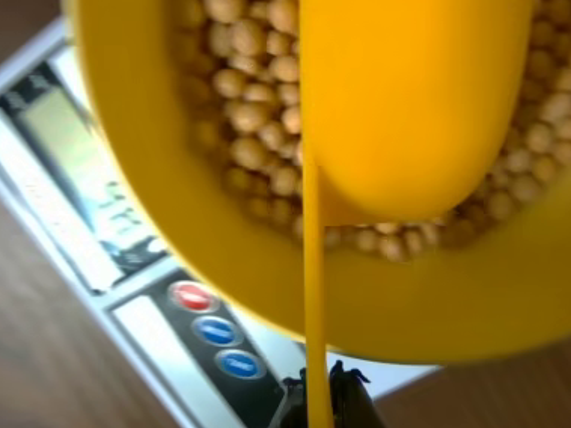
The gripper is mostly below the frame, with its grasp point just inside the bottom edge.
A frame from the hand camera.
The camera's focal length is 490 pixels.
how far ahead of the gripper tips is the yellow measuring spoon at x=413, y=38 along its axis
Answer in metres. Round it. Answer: 0.03
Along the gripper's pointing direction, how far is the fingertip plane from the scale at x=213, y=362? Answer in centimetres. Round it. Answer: 7
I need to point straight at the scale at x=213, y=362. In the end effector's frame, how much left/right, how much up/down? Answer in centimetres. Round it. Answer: 3 to the left and 4 down
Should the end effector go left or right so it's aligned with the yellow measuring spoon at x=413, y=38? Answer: right
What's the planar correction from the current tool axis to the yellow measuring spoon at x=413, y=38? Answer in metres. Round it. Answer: 0.02 to the right and 0.07 up
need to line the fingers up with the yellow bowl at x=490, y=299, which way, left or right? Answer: right
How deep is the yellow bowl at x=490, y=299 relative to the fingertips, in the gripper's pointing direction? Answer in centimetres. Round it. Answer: 5
